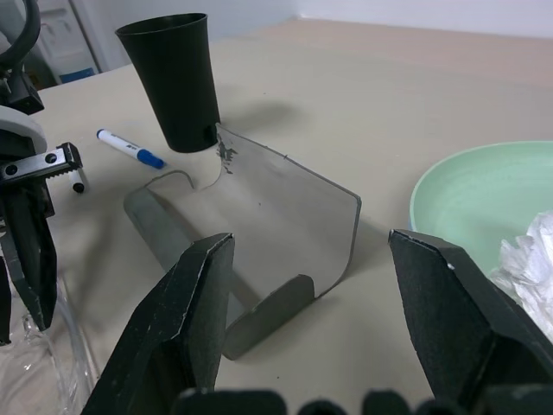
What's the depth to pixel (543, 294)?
~13.5 cm
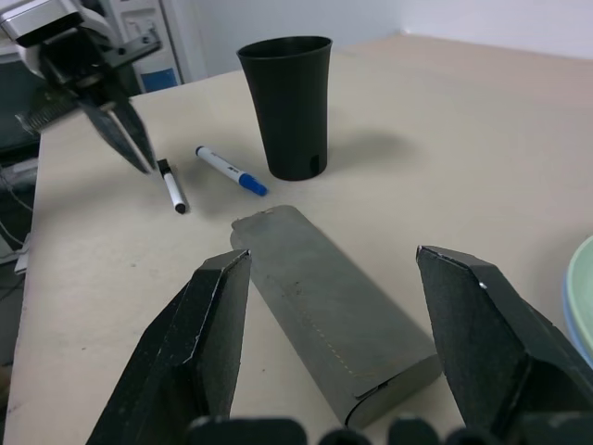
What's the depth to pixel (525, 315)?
~6.5 cm
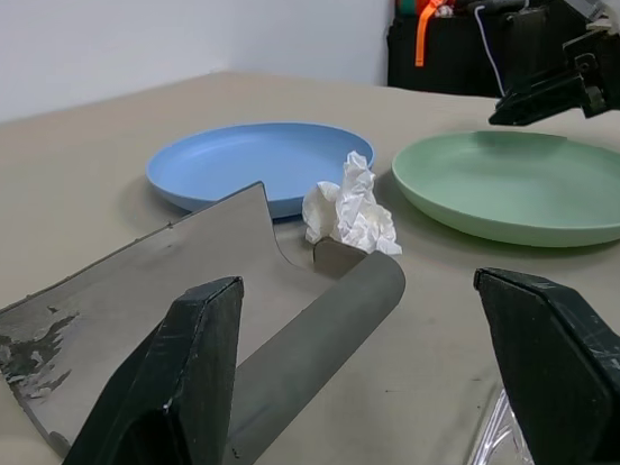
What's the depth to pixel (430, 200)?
~28.1 cm
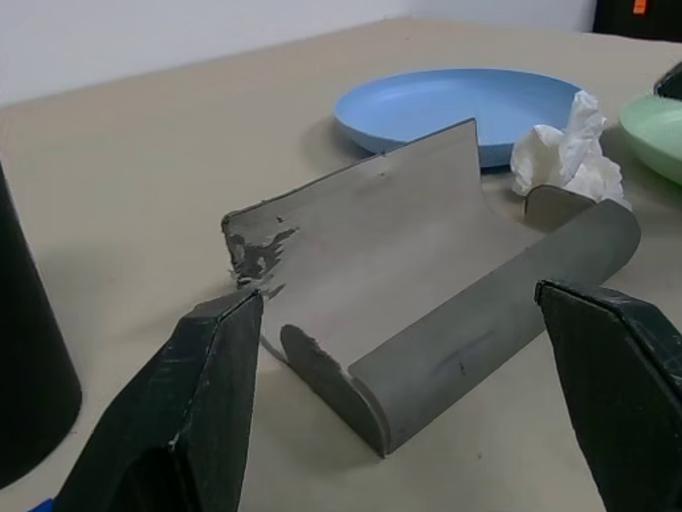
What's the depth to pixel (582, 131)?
~25.5 cm
